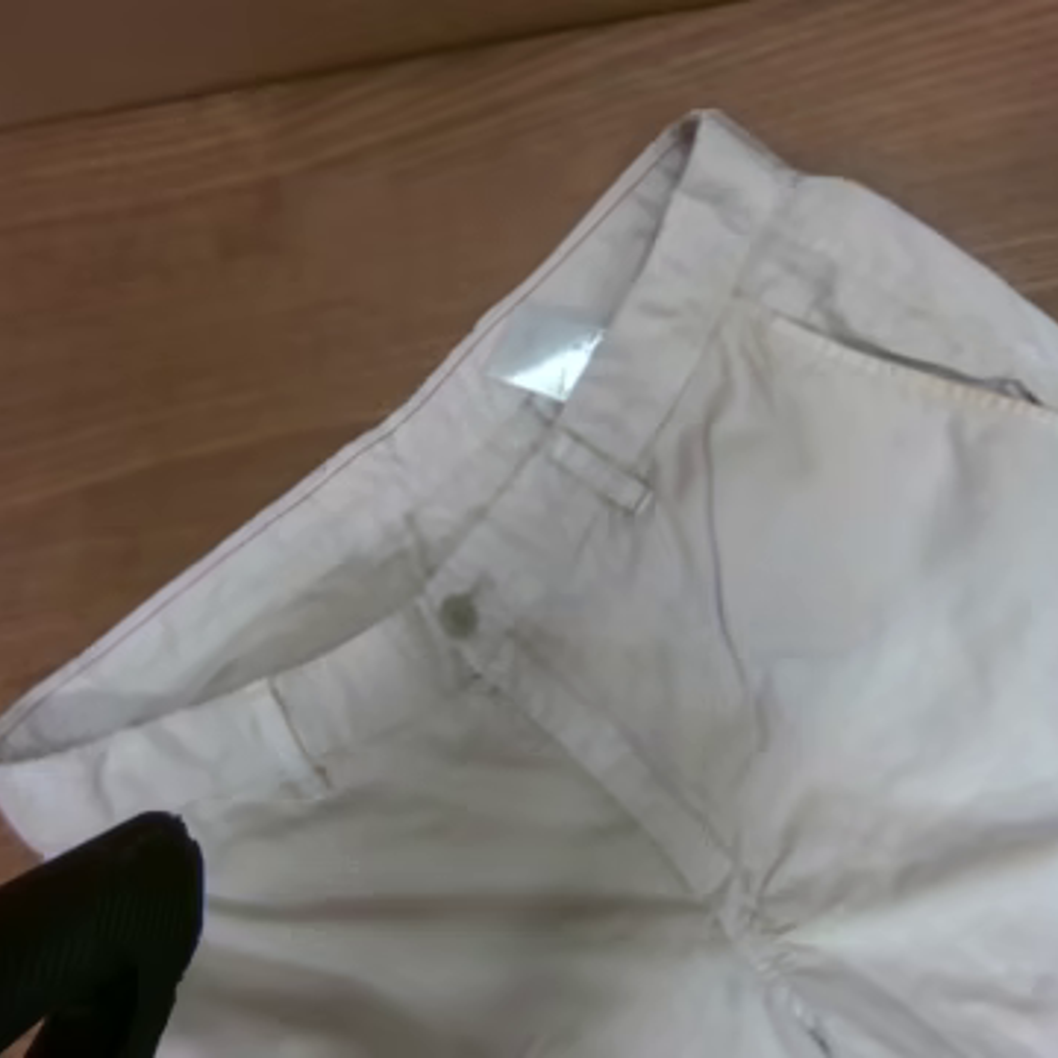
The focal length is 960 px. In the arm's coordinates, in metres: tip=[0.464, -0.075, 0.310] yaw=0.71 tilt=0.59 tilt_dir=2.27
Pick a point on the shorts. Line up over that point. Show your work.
Shorts: at (665, 715)
Where the gripper would land: (648, 705)
Gap right in the image ≈ 0.008 m
Gap up in the image ≈ -0.004 m
Image right, in the arm's axes = (cos(yaw), sin(yaw)) = (cos(0.71), sin(0.71)) = (0.758, 0.652)
Image up, in the arm's axes = (-sin(yaw), cos(yaw)) = (-0.652, 0.758)
Move = gap right × image right + gap up × image up = 0.008 × (0.758, 0.652) + (-0.004) × (-0.652, 0.758) = (0.009, 0.002) m
Target = tip + move = (0.464, -0.075) + (0.009, 0.002) = (0.473, -0.073) m
Length of the move = √(0.009² + 0.002²) = 0.009 m
Lined up before moving (within 0.02 m)? 0.009 < 0.02, so yes
